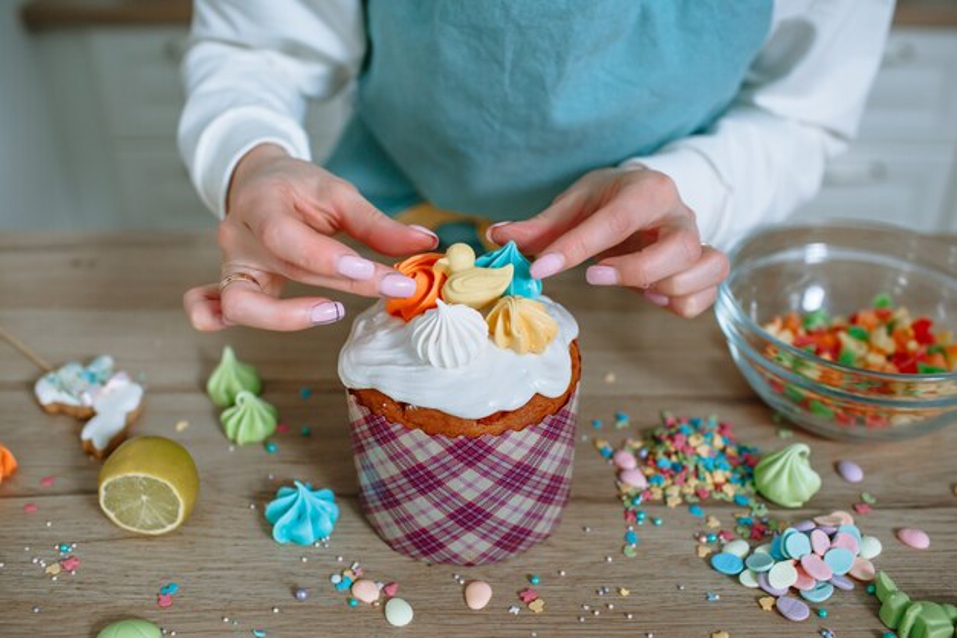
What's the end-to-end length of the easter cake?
Roughly 15.6 cm.
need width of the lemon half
Roughly 5.3 cm.
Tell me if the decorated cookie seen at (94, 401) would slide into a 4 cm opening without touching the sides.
No.
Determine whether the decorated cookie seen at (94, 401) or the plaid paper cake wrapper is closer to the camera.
The plaid paper cake wrapper.
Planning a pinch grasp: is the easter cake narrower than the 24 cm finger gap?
Yes.
